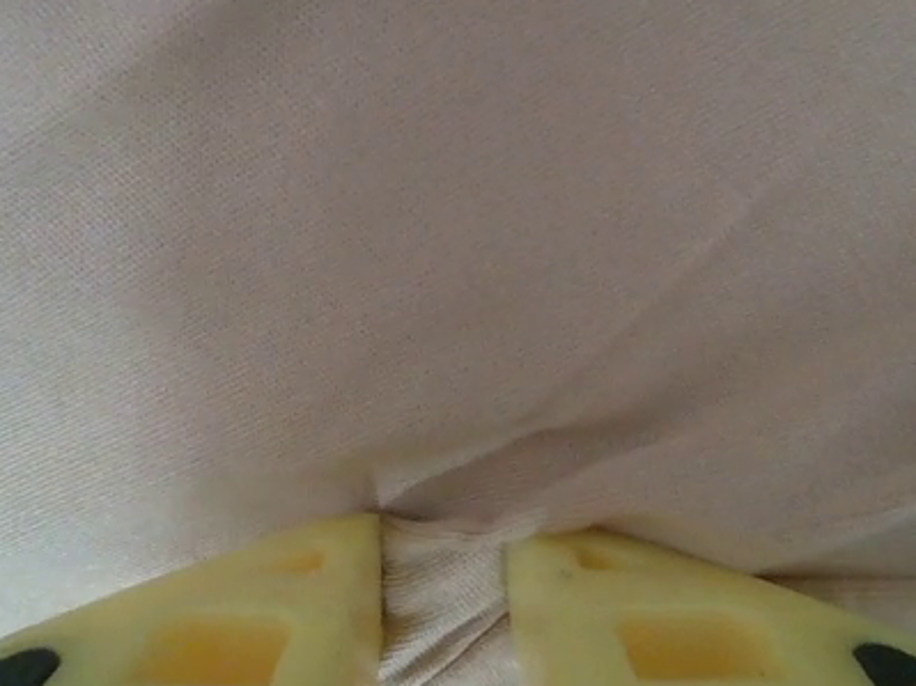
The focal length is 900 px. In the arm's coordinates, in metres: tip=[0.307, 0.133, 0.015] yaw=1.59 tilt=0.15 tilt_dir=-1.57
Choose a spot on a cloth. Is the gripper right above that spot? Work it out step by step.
Cloth: pixel (492, 106)
Where the gripper would land: (456, 550)
Offset right in the picture ≈ 0.003 m
Offset up in the picture ≈ 0.049 m
Picture right, in the arm's axes = (cos(yaw), sin(yaw)) = (cos(1.59), sin(1.59)) = (-0.019, 1.000)
Picture up, in the arm's axes = (-sin(yaw), cos(yaw)) = (-1.000, -0.019)
Move = offset right × picture right + offset up × picture up = 0.003 × (-0.019, 1.000) + 0.049 × (-1.000, -0.019) = (-0.049, 0.002) m
Target = tip + move = (0.307, 0.133) + (-0.049, 0.002) = (0.258, 0.135) m
Distance to move = √((-0.049)² + 0.002²) = 0.049 m
Lined up (within 0.02 m)? 0.049 ≥ 0.02, so no
